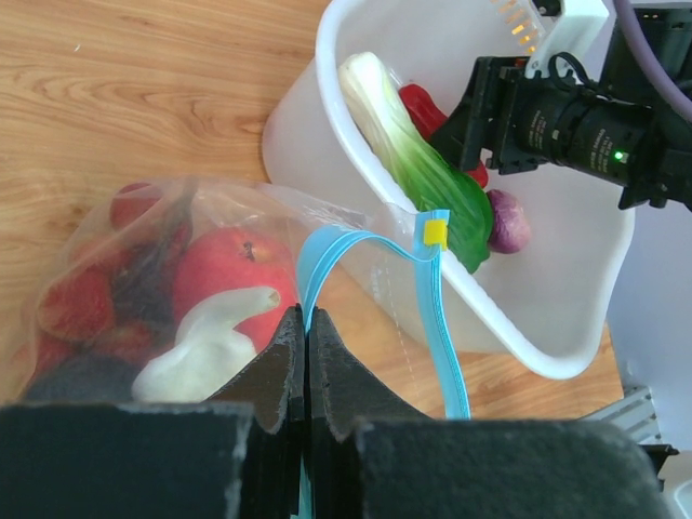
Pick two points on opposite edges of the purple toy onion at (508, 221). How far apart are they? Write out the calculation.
Real size ~ 6.5 cm
Edges: (508, 193), (509, 253)
Size in the image = sqrt((509 - 508)**2 + (253 - 193)**2) = 60 px
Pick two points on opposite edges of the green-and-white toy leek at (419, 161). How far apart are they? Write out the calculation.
Real size ~ 22.1 cm
Edges: (343, 64), (487, 246)
Size in the image = sqrt((487 - 343)**2 + (246 - 64)**2) = 232 px
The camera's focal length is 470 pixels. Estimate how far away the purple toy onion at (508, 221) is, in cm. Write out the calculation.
Distance from the camera = focal length * real size / size in the image = 470 * 6.5 / 60 = 50.9 cm
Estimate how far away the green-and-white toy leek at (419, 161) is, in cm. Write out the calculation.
Distance from the camera = focal length * real size / size in the image = 470 * 22.1 / 232 = 44.8 cm
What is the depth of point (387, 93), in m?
0.441
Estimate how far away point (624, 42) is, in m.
0.303
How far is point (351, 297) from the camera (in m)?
0.446
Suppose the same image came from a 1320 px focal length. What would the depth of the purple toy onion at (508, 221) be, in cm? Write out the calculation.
Distance from the camera = focal length * real size / size in the image = 1320 * 6.5 / 60 = 143.0 cm
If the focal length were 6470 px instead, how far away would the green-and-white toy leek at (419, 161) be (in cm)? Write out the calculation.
Distance from the camera = focal length * real size / size in the image = 6470 * 22.1 / 232 = 616.3 cm
